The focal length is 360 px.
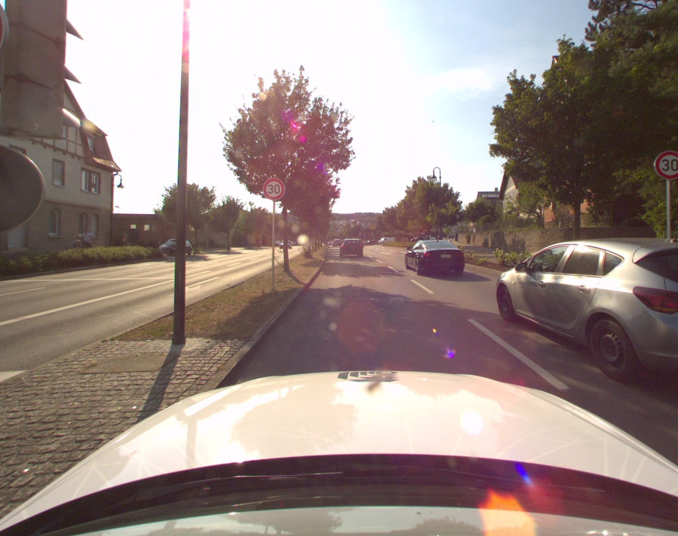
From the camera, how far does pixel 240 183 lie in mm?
14004

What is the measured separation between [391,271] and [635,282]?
13113 millimetres

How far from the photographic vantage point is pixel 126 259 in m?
24.1

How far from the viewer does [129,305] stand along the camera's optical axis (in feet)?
28.5

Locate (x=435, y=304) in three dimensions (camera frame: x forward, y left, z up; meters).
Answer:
(8.13, -2.18, -0.79)

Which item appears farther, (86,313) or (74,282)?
(74,282)

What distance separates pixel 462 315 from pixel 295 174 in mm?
8406

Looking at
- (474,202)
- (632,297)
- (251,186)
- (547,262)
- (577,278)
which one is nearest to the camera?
(632,297)

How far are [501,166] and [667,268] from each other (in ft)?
33.0

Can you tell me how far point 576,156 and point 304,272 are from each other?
32.4ft

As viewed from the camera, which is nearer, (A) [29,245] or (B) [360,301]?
(B) [360,301]

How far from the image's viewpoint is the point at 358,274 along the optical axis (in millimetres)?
15233

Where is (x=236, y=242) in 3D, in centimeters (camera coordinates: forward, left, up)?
(7102, 1937, 503)

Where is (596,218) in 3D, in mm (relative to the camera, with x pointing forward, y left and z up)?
(20140, -15121, 2883)

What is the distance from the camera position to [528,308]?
18.1 ft

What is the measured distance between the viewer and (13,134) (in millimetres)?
2637

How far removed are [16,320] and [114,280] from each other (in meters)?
7.77

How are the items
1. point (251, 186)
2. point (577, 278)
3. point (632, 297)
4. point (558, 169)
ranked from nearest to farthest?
1. point (632, 297)
2. point (577, 278)
3. point (558, 169)
4. point (251, 186)

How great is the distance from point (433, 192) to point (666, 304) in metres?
33.7

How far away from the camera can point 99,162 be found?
2600 centimetres

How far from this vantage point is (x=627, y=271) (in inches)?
142

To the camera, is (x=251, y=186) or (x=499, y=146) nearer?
(x=499, y=146)

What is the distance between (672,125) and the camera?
320 inches
